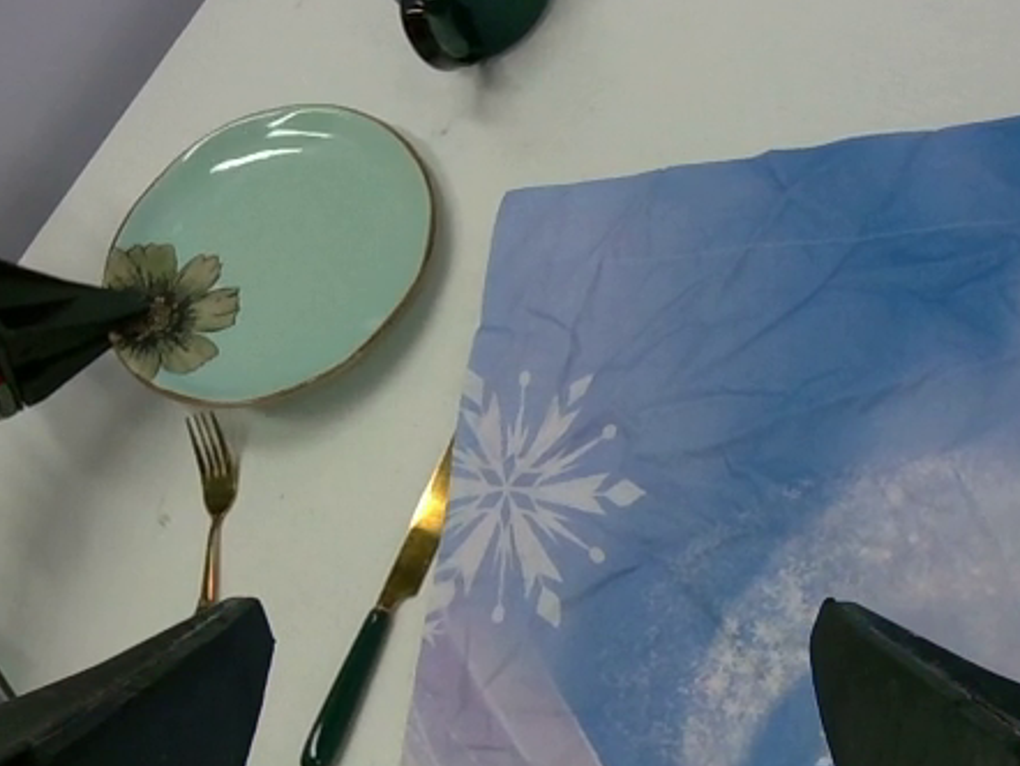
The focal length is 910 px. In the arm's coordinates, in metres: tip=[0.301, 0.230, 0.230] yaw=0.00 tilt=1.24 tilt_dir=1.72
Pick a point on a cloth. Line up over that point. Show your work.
Cloth: at (912, 515)
Going straight down, the gripper lands at: (781, 732)
Offset right in the picture ≈ 0.056 m
Offset up in the picture ≈ 0.077 m
Picture right, in the arm's axes = (cos(yaw), sin(yaw)) = (cos(0.00), sin(0.00)) = (1.000, 0.000)
Picture up, in the arm's axes = (-sin(yaw), cos(yaw)) = (0.000, 1.000)
Move = offset right × picture right + offset up × picture up = 0.056 × (1.000, 0.000) + 0.077 × (0.000, 1.000) = (0.056, 0.077) m
Target = tip + move = (0.301, 0.230) + (0.056, 0.077) = (0.357, 0.307) m
Distance to move = √(0.056² + 0.077²) = 0.095 m
Lined up to begin with (within 0.02 m)? 0.095 ≥ 0.02, so no
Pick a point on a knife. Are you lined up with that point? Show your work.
Knife: at (381, 605)
Going straight down, the gripper lands at: (781, 732)
Offset right in the picture ≈ -0.182 m
Offset up in the picture ≈ 0.066 m
Picture right, in the arm's axes = (cos(yaw), sin(yaw)) = (cos(0.00), sin(0.00)) = (1.000, 0.000)
Picture up, in the arm's axes = (-sin(yaw), cos(yaw)) = (0.000, 1.000)
Move = offset right × picture right + offset up × picture up = -0.182 × (1.000, 0.000) + 0.066 × (0.000, 1.000) = (-0.182, 0.066) m
Target = tip + move = (0.301, 0.230) + (-0.182, 0.066) = (0.119, 0.296) m
Distance to move = √((-0.182)² + 0.066²) = 0.194 m
Lined up (within 0.02 m)? 0.194 ≥ 0.02, so no
